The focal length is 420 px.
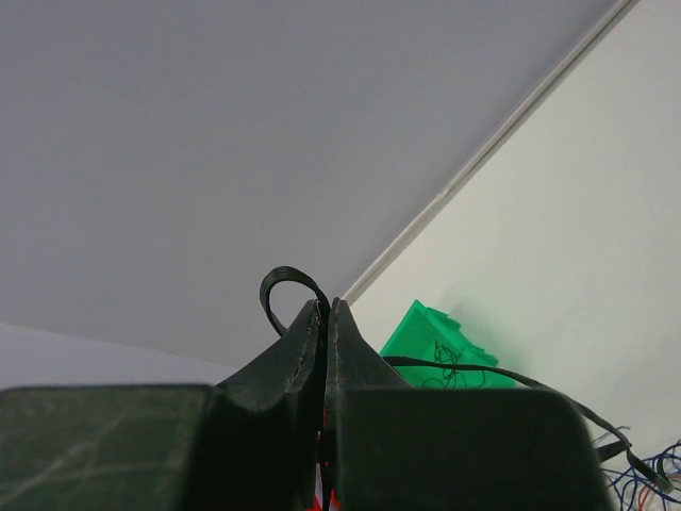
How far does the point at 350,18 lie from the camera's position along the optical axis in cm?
56.0

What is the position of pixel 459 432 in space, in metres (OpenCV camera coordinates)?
(0.009, 0.013, 0.032)

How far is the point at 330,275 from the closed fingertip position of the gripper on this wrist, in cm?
74.7

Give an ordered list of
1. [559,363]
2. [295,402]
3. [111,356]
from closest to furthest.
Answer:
1. [295,402]
2. [559,363]
3. [111,356]

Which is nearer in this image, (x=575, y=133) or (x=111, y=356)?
(x=575, y=133)

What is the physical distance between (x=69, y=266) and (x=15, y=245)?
3.23 inches

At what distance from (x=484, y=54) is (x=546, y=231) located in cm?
28.7

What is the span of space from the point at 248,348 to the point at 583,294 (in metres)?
0.726

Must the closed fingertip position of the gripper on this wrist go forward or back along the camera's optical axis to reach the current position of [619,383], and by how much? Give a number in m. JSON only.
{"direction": "forward", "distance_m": 0.315}

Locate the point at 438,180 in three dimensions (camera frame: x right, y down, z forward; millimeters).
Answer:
(181, -146, 792)

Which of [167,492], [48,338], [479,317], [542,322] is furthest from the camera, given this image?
[48,338]

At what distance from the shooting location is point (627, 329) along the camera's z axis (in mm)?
476

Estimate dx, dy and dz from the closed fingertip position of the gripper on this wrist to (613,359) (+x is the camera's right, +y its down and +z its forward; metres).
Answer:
(0.315, 0.096, 0.327)

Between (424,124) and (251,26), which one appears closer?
(251,26)

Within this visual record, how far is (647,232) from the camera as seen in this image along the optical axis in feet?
1.616

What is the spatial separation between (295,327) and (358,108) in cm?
59.2

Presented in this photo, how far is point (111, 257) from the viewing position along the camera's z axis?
28.49 inches

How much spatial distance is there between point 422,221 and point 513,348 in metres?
0.328

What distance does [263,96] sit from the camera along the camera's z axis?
23.69 inches

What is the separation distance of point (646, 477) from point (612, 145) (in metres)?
0.405

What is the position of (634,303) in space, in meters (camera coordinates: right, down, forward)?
(0.336, 0.053, 0.479)

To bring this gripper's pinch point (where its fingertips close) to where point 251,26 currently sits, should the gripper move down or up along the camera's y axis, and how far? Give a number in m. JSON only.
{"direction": "up", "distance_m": 0.317}

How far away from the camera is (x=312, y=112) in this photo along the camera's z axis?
637 millimetres

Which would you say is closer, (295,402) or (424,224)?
(295,402)

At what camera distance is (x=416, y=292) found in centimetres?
76.7

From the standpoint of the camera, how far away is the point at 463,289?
685 millimetres

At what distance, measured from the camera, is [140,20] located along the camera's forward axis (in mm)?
502
